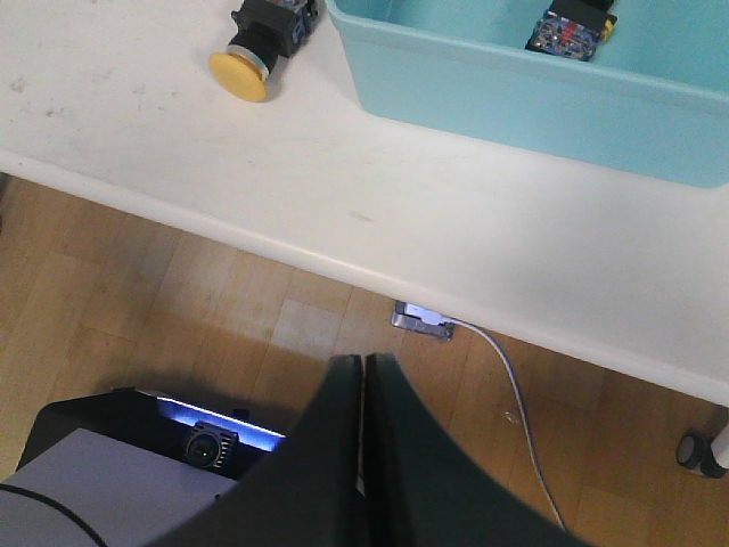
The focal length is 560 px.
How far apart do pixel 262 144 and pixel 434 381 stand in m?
0.956

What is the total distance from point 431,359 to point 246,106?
0.946 m

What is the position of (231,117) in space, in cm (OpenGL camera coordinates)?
(-8.3, 9.1, -36.1)

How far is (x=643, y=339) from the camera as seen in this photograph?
1.036ft

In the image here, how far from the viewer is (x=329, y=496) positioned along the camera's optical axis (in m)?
0.066

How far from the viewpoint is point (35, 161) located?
36.0 centimetres

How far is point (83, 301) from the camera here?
46.59 inches

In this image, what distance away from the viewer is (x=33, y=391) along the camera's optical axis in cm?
114.9

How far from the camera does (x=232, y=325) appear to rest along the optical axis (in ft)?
3.811

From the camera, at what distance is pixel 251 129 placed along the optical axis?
1.177 ft

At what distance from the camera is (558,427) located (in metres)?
1.220

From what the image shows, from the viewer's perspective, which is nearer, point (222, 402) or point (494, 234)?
point (494, 234)

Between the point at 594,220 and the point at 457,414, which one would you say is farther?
the point at 457,414

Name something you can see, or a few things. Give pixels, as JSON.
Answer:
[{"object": "cable", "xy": [513, 380]}]

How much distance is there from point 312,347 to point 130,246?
0.447m

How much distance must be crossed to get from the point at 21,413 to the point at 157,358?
29.0cm

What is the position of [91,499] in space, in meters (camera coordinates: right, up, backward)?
(-0.311, -0.276, -0.653)

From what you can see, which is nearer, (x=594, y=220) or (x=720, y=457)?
(x=594, y=220)
